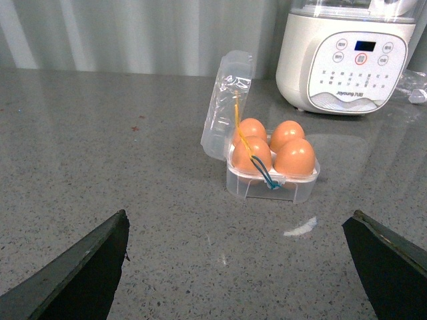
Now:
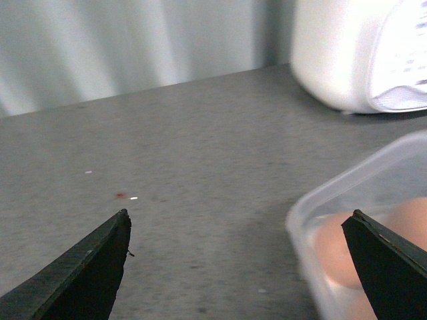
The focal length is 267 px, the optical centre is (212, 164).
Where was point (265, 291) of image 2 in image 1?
[203, 162]
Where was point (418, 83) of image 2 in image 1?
[338, 93]
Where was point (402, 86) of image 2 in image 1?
[327, 92]
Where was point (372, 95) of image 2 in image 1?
[310, 94]
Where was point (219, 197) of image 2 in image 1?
[198, 129]
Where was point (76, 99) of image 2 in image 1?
[124, 69]
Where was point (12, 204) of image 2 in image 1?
[73, 111]
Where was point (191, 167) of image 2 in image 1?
[187, 115]
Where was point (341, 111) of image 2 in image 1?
[297, 108]
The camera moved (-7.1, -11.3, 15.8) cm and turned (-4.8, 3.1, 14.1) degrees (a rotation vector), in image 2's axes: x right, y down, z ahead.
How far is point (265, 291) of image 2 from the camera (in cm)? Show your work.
In image 1: (203, 162)
Lens distortion: small
Corrected for the turn = (203, 162) rotated by (4.8, -3.1, -14.1) degrees = (186, 144)
Disparity in y = 144 - 291 = -147 px
Pixels from centre = 144 - 164 = -20 px
Depth = (focal length * move down - pixels from centre * move ahead) / disparity = (267 * (-11.3) - (-20) * 15.8) / (-147) = (-3017.1 - (-316)) / (-147) = -2701.1 / (-147) = 18.4 cm
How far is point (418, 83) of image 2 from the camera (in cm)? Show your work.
In image 1: (338, 93)
Lens distortion: small
Corrected for the turn = (338, 93) rotated by (4.8, -3.1, -14.1) degrees = (301, 43)
Disparity in x = 301 - 418 = -117 px
Pixels from centre = 301 - 212 = 89 px
Depth = (focal length * move right - pixels from centre * move ahead) / disparity = (267 * (-7.1) - 89 * 15.8) / (-117) = (-1895.7 - 1406.2) / (-117) = -3301.9 / (-117) = 28.2 cm
